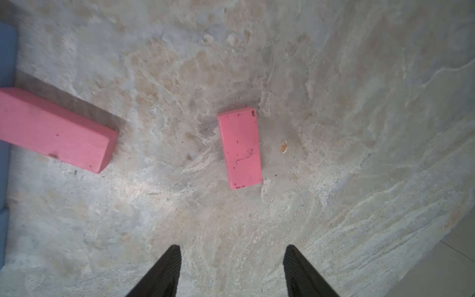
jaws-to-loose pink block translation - right 0.7 centimetres, up 3.4 centimetres, forward 5.9 centimetres
